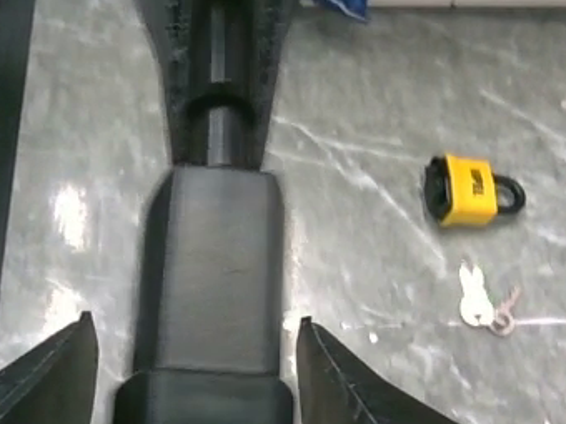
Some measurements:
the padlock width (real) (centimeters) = 4.6
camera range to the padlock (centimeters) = 44.9
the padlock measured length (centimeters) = 7.3
